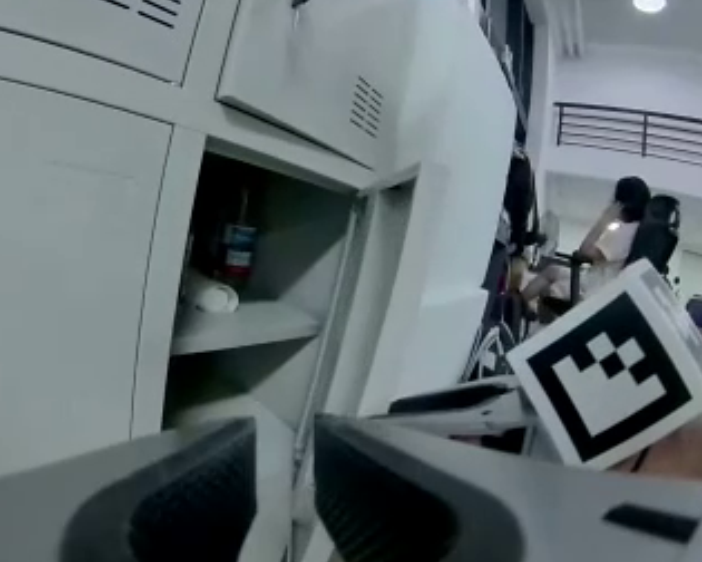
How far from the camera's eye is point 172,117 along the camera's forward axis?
8.52 inches

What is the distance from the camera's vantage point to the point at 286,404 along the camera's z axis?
588mm

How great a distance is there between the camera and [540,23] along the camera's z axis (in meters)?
4.305

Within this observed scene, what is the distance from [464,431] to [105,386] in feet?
0.876

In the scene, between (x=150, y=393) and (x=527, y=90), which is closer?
(x=150, y=393)

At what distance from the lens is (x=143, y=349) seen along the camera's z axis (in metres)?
0.250

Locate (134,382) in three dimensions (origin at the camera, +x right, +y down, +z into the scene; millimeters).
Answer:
(-185, 93, 251)

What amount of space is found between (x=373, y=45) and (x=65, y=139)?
1.222ft

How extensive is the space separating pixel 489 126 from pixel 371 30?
1.338ft

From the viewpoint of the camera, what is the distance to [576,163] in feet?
15.825

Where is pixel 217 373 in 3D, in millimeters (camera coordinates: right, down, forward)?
(-283, 206, 679)

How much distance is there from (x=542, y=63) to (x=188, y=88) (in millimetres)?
6126

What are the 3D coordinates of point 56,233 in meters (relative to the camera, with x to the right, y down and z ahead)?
(-0.197, -0.031, 0.172)

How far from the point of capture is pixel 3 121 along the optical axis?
123mm

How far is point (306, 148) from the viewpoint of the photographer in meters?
0.342

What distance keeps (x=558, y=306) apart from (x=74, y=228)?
7.416 feet

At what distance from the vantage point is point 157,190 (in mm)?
225

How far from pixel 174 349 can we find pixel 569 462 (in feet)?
1.123

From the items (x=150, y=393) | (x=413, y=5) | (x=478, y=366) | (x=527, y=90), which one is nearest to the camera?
(x=150, y=393)

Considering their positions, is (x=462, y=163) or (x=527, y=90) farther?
(x=527, y=90)

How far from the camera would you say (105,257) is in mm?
205

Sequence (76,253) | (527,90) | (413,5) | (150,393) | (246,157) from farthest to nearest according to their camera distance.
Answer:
(527,90)
(413,5)
(246,157)
(150,393)
(76,253)

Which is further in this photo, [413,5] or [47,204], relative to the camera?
[413,5]
